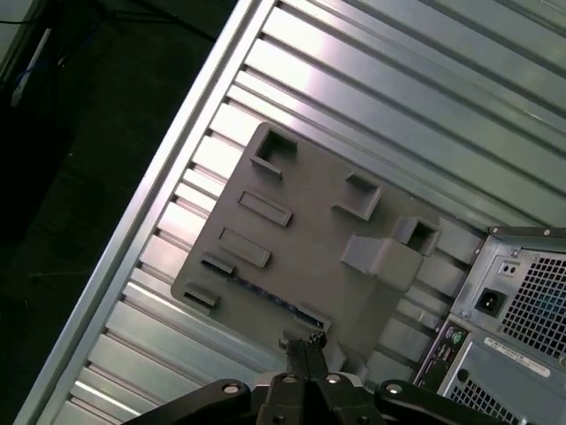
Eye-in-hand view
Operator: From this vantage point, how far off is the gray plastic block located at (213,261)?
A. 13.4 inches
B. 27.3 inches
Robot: A
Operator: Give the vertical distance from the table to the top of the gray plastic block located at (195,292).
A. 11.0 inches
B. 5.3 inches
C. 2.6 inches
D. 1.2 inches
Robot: D
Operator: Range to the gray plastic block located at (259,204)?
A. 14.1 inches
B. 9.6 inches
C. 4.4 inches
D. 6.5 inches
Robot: A
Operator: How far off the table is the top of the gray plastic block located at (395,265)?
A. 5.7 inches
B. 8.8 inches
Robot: A
